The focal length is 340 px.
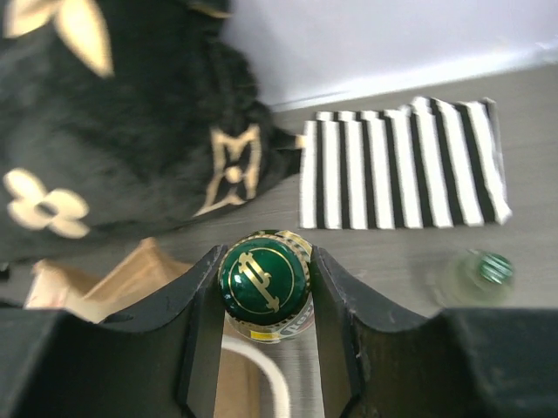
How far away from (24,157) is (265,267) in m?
0.408

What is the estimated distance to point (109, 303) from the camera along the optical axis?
0.337m

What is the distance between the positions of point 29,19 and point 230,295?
0.398 meters

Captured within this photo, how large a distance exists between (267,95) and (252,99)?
0.142 meters

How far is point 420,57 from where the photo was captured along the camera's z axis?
54.6 cm

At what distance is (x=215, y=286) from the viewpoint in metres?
0.109

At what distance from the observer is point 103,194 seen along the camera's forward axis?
16.71 inches

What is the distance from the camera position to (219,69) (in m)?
0.427

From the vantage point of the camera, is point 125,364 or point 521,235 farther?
point 521,235

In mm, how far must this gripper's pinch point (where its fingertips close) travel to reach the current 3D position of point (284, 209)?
411

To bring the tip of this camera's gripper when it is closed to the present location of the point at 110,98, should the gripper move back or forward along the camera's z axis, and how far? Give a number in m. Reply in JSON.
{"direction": "forward", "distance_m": 0.214}

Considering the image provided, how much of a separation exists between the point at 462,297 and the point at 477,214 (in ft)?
0.533

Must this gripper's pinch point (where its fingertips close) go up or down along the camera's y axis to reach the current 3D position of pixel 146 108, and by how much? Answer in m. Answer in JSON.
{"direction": "up", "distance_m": 0.134}

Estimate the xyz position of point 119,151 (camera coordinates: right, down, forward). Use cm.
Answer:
(-17.9, -7.0, 39.2)

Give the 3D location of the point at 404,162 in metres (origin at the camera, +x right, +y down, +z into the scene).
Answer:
(0.199, -0.078, 0.524)

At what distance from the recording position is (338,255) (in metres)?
0.510

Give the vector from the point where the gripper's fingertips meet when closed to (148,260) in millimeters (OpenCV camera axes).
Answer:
(-115, 27, 168)

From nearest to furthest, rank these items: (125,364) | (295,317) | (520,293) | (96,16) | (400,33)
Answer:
(125,364)
(295,317)
(96,16)
(520,293)
(400,33)

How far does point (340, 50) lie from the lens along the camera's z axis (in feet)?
1.748

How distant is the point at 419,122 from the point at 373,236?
199 millimetres

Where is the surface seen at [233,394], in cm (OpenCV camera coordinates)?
(-4.5, 19.9, 37.1)

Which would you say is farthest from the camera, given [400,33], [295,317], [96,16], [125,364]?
[400,33]

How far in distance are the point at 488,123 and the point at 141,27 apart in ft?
1.569

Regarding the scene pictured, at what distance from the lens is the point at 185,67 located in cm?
38.8

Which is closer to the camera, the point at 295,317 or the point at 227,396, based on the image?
the point at 295,317

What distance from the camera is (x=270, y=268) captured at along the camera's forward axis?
0.117 metres
